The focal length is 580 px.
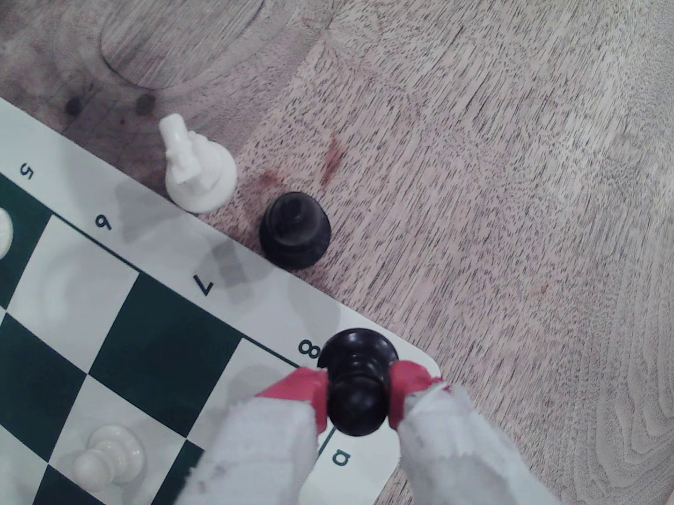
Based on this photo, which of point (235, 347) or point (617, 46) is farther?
point (617, 46)

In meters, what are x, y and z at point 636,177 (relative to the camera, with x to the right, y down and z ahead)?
(0.106, -0.027, 0.178)

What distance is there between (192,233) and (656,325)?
0.158 m

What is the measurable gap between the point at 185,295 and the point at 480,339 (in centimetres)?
8.9

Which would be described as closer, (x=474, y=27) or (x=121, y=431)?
(x=121, y=431)

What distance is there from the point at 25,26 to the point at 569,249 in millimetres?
212

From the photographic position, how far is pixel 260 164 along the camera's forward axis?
17.1cm

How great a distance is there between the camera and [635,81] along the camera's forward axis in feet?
0.599

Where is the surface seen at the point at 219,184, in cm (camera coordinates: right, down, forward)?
(-3.3, -1.9, 16.1)

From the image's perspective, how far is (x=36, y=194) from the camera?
6.50 inches

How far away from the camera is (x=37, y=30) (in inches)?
6.80

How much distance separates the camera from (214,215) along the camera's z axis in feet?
0.552

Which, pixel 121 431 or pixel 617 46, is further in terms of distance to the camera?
pixel 617 46

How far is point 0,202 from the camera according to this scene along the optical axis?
0.164 metres

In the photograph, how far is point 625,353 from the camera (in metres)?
0.171

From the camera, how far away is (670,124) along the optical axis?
0.597 ft

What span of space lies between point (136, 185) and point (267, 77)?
0.053 meters

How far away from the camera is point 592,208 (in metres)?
0.175

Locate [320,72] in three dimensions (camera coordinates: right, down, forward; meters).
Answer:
(-0.005, -0.057, 0.176)

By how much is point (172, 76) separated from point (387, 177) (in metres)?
0.077

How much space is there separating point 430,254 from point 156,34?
116 mm
